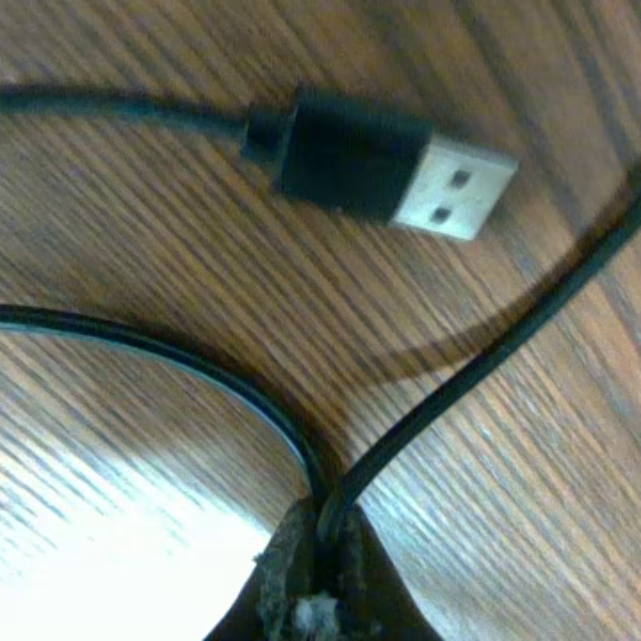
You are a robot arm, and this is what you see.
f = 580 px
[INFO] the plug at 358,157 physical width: 0.6 inches
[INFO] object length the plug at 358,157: 1.4 inches
